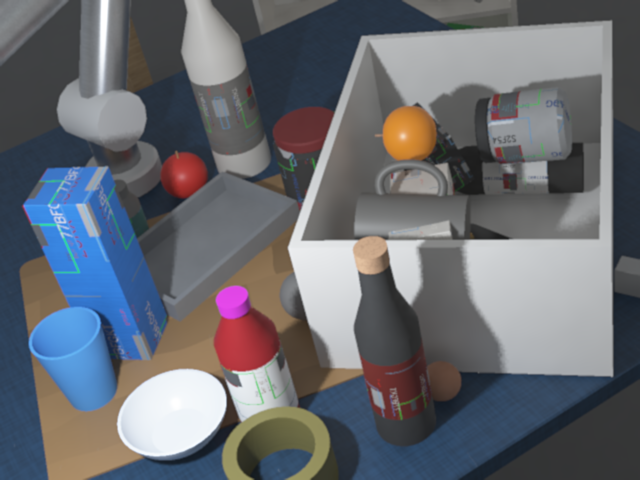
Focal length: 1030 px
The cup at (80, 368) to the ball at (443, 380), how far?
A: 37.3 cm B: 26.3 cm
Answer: A
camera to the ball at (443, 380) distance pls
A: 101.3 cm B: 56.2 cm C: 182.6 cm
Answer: A
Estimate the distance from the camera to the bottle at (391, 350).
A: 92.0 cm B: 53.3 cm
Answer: A
